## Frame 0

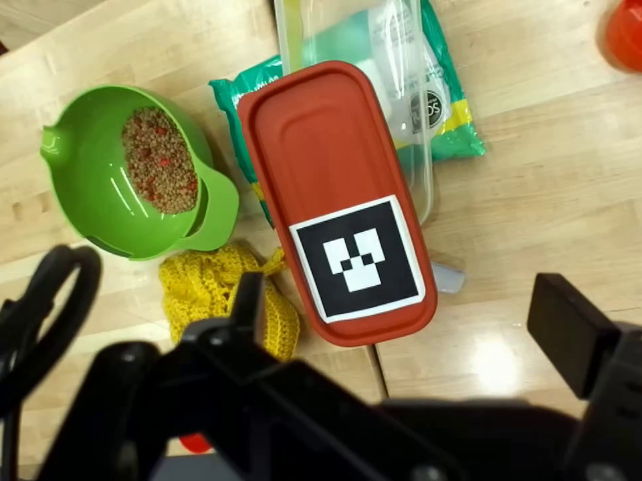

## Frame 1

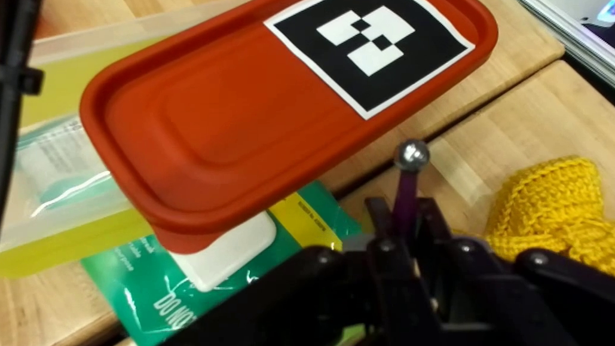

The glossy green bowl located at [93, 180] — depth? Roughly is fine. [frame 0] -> The glossy green bowl located at [93, 180] sits about 23 inches away.
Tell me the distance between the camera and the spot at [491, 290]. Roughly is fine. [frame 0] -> About 20 inches.
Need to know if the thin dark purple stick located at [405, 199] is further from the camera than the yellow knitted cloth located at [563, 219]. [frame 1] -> no
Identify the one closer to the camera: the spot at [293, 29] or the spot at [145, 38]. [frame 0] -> The spot at [293, 29], I think.
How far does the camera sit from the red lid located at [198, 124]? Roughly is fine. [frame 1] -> Somewhere near 9 inches.
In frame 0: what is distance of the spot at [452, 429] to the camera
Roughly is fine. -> It's roughly 4 inches from the lens.
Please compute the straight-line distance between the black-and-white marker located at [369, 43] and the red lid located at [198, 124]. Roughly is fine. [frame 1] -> Approximately 4 inches.
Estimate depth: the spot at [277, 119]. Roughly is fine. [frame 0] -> Depth: 16 inches.
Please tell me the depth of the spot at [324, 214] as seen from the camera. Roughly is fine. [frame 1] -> The depth is 11 inches.
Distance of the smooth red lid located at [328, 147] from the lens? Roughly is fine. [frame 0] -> 16 inches, roughly.
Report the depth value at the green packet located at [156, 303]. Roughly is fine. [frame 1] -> Roughly 10 inches.
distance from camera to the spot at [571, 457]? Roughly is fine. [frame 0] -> Around 3 inches.
